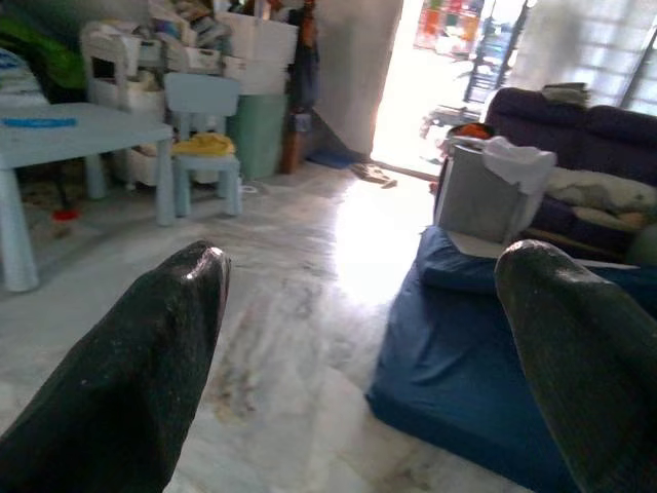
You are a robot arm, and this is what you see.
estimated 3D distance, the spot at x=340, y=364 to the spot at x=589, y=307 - 48.3 inches
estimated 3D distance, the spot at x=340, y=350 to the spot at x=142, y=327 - 50.2 inches
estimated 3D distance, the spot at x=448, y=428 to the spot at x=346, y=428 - 9.9 inches
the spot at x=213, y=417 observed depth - 39.9 inches
